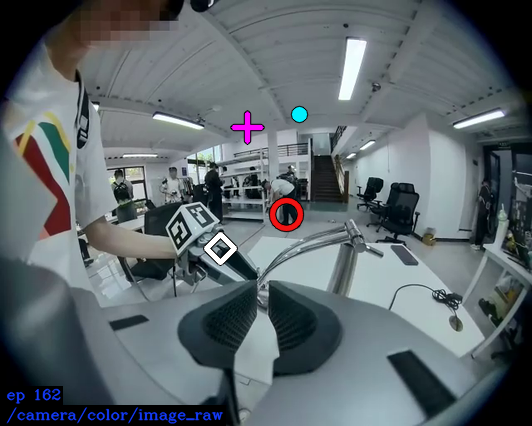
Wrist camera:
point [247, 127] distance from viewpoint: 3.33 meters
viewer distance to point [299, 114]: 2.67 meters
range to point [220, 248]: 0.25 meters
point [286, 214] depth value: 3.25 meters
